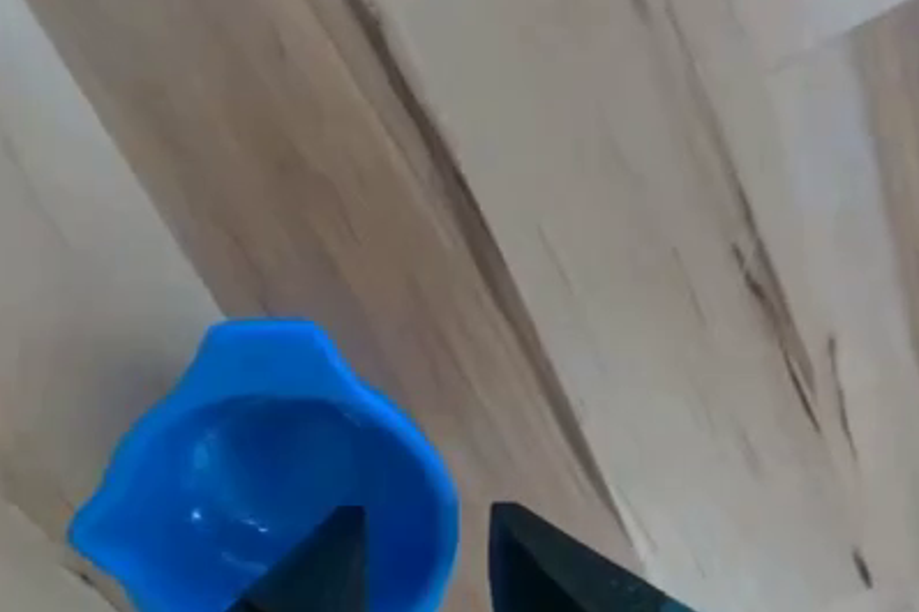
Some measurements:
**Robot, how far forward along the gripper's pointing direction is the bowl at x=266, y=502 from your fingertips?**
That'd be 2.3 centimeters.

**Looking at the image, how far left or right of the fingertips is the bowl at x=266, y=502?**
For the bowl at x=266, y=502: 2.8 centimeters to the left.

